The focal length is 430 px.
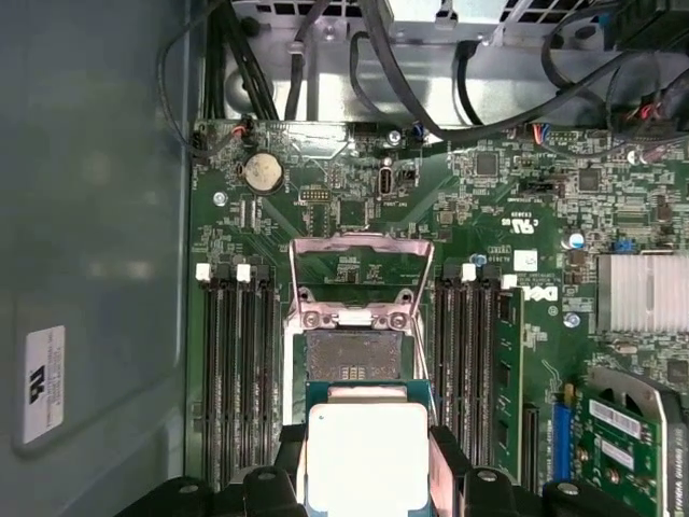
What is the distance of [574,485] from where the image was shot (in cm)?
10.3

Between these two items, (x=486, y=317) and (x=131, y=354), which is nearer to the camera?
(x=131, y=354)

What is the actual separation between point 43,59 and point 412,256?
178 mm

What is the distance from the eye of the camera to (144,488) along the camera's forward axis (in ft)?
0.632

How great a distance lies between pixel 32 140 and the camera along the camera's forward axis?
108 mm

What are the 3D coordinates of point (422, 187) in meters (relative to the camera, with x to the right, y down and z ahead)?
(0.044, -0.041, 0.236)

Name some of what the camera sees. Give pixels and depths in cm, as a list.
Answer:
- cpu (366,453): 14.7 cm
- open socket (350,353): 23.0 cm
- green card (630,453): 17.9 cm
- silver heatsink (645,294): 22.3 cm

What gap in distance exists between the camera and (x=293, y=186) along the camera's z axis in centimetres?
23.4

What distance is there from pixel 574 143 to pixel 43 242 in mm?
253

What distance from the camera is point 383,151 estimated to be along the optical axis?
23.5cm

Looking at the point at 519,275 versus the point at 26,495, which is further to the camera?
the point at 519,275

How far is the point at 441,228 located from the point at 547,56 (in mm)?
106

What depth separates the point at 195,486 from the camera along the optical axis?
10.2cm

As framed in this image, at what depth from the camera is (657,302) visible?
0.733 feet

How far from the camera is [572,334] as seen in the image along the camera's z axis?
0.773ft

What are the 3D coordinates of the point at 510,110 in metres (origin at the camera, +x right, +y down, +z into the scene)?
(0.099, -0.090, 0.249)

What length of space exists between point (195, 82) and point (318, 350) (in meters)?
0.165
